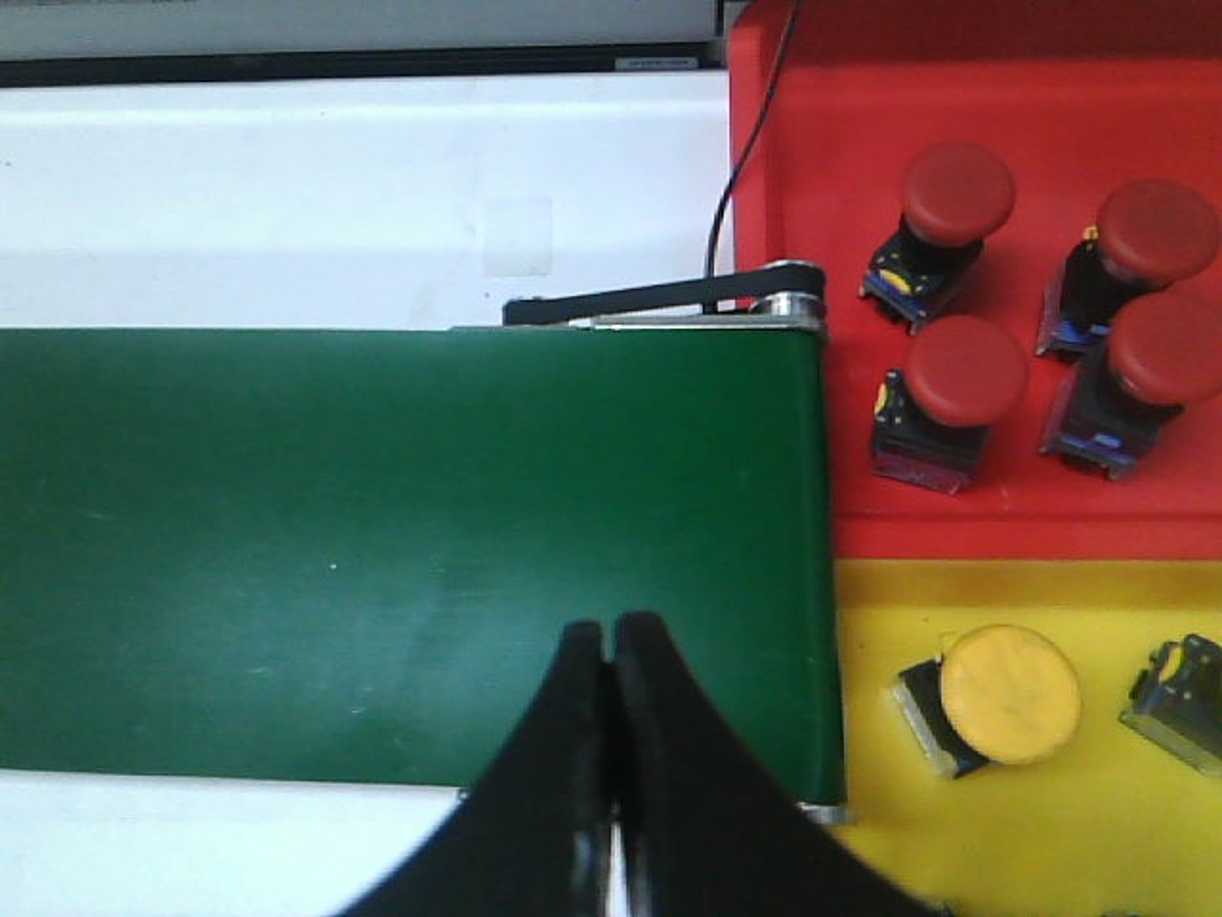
Question: Can you confirm whether the red button at (965, 367) is narrower than 7.7 centimetres? Write 1 for yes and 0 for no.
Answer: 1

Question: For the red button at (965, 367) to reach the red tray at (1093, 94), which vertical direction in the image does it need to move?
Answer: Up

Question: The yellow button at (1012, 696) is staying where it is; to get the red tray at (1093, 94) there, must it go farther from the camera or closer to it?
Answer: Closer

